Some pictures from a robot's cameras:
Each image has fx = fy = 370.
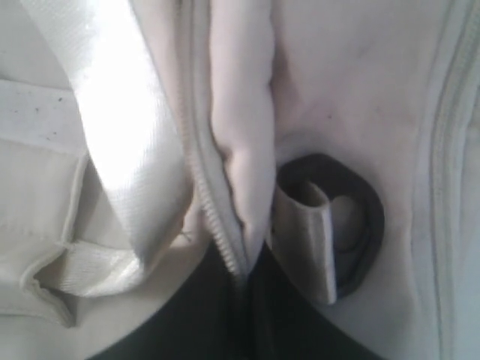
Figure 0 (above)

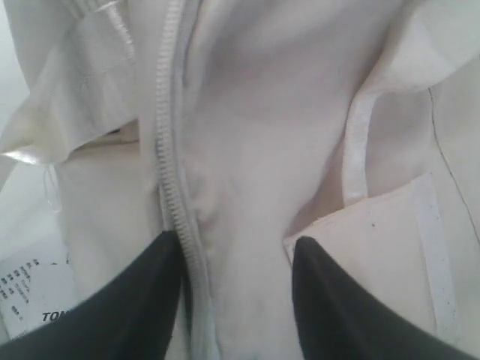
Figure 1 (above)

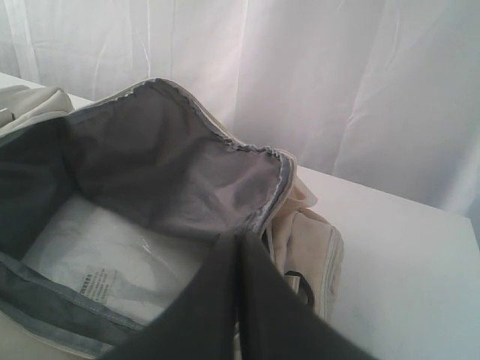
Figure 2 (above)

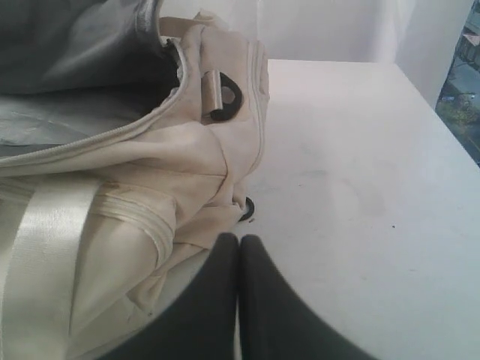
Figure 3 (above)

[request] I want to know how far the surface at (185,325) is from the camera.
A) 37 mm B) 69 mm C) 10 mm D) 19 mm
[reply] B
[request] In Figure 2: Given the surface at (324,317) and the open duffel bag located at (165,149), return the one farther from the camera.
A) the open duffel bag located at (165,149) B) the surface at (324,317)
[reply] A
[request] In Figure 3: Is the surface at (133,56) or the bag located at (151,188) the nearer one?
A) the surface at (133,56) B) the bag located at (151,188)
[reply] B
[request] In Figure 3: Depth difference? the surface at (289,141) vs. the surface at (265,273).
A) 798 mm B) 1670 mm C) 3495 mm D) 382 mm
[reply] D
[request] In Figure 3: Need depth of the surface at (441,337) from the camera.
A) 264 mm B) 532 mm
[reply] A
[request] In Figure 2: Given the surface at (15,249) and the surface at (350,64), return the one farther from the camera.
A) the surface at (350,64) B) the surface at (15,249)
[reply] A
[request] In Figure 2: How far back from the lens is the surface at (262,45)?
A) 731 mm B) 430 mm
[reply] A
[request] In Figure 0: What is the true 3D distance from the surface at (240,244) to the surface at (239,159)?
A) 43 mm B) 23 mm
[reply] B
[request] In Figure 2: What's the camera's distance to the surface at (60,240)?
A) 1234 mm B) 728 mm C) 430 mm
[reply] C
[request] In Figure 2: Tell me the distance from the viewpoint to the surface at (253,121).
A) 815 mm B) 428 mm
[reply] A
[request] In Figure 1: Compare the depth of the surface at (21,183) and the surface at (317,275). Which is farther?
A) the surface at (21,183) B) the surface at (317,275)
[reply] A
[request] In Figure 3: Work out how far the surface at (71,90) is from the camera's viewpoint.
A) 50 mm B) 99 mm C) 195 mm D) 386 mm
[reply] D
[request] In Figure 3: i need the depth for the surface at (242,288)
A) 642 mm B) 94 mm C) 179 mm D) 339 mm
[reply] B
